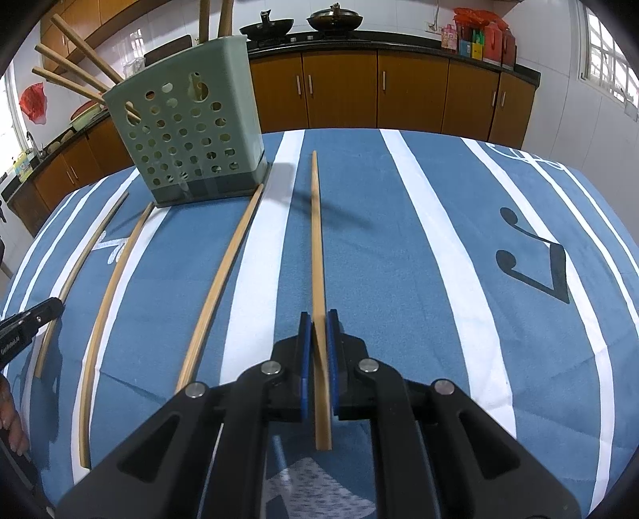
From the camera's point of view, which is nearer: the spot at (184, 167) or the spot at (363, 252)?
spot at (363, 252)
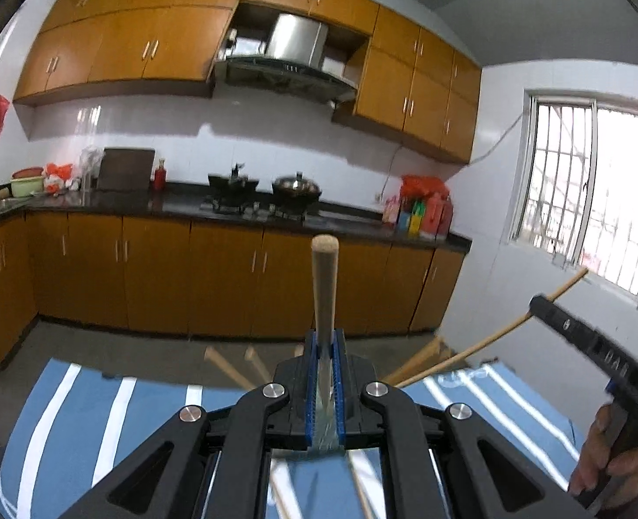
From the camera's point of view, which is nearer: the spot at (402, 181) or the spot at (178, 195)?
spot at (178, 195)
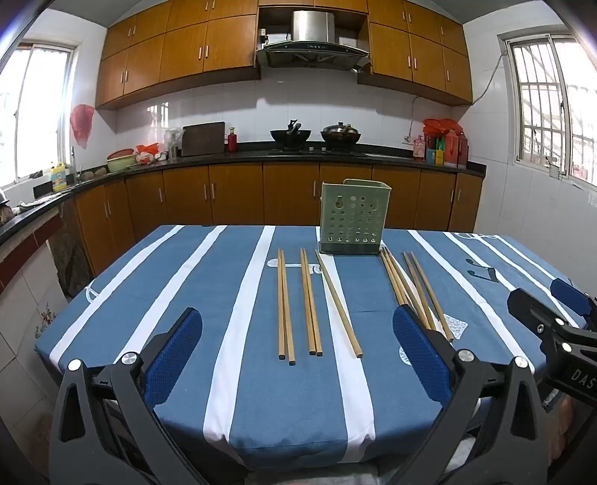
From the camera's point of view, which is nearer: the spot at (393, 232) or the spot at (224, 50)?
spot at (393, 232)
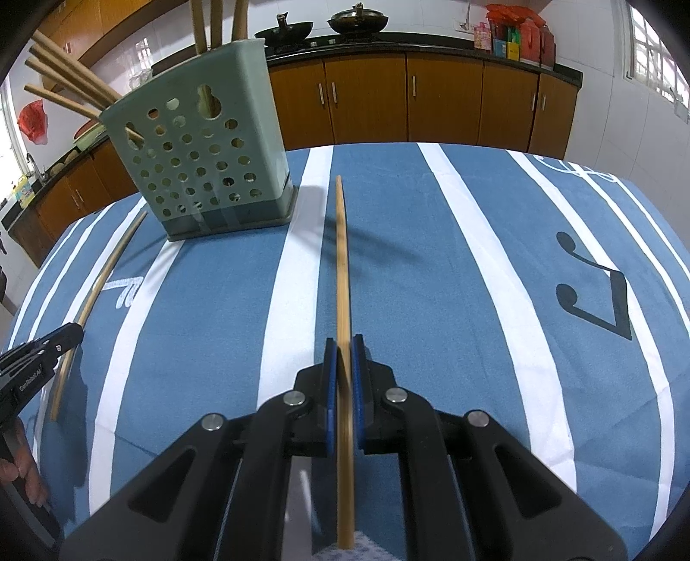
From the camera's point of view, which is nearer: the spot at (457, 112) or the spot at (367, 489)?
spot at (367, 489)
